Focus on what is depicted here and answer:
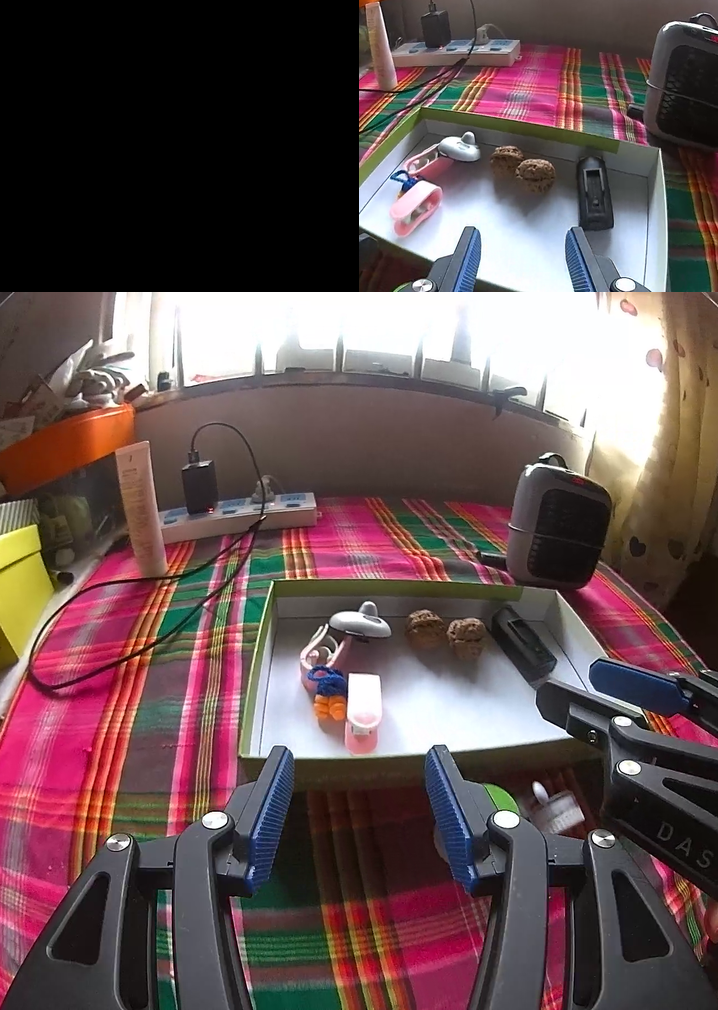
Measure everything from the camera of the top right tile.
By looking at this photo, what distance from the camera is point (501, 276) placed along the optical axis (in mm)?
163

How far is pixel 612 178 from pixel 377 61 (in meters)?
0.365

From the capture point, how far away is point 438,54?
1.406ft

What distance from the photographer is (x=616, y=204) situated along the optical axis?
8.31 inches

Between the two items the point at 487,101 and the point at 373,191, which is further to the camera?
the point at 487,101

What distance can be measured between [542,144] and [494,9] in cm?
44.7

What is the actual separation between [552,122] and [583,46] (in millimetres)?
340

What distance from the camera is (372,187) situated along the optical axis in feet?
0.672

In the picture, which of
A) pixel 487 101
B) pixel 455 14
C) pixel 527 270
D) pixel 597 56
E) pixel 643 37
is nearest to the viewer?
pixel 527 270

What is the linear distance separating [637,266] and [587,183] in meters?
0.074

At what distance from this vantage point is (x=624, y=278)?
0.260 ft

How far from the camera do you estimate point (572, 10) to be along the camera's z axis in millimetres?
526

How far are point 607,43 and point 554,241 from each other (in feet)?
1.615

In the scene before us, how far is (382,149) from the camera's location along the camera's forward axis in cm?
21.3

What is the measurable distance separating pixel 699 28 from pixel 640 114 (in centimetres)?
13.3

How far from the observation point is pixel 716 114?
23.2cm

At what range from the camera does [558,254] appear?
17.7 cm

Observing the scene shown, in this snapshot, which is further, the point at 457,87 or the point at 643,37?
the point at 643,37

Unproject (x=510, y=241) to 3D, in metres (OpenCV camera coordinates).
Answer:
(-0.020, 0.069, 0.184)

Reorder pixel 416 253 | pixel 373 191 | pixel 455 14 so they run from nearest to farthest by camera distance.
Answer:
pixel 416 253 → pixel 373 191 → pixel 455 14

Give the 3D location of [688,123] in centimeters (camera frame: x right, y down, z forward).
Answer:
(15.8, -2.6, 25.0)

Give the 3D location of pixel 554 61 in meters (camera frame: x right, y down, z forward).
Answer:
(0.028, -0.148, 0.452)

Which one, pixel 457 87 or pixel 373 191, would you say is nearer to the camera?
pixel 373 191
